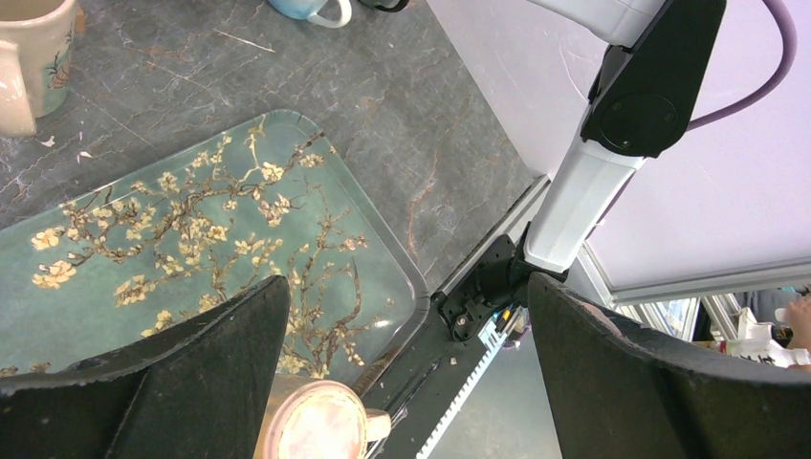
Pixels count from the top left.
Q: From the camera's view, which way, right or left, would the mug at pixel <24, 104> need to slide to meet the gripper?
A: right
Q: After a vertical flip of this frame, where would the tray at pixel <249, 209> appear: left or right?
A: left
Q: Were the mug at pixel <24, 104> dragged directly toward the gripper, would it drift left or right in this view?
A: right
